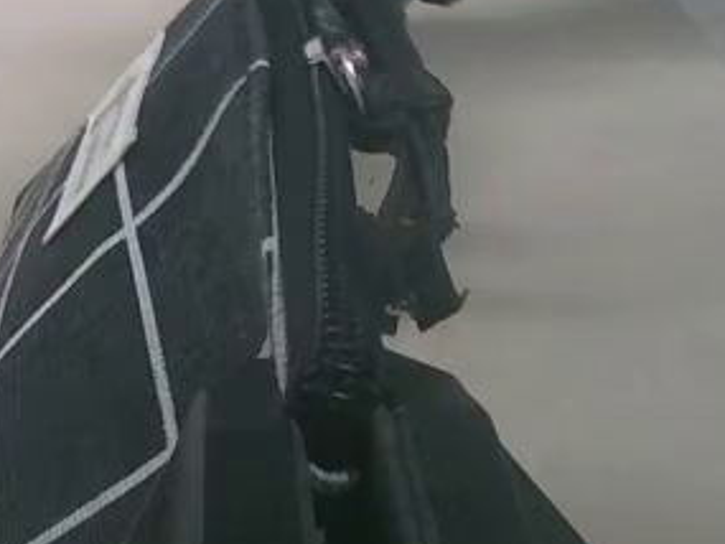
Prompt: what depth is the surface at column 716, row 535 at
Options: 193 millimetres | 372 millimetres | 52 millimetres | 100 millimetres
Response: 193 millimetres

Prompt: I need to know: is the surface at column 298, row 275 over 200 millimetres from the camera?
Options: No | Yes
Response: No

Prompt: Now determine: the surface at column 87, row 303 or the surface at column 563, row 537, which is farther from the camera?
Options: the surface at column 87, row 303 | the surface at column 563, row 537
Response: the surface at column 87, row 303

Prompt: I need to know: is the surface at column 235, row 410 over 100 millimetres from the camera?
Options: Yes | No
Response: No

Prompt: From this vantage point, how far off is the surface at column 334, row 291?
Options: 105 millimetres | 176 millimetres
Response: 105 millimetres

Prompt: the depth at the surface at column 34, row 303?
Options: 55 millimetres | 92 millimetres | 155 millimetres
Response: 155 millimetres

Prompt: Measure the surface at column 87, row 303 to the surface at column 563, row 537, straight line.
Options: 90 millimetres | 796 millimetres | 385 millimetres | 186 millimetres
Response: 90 millimetres

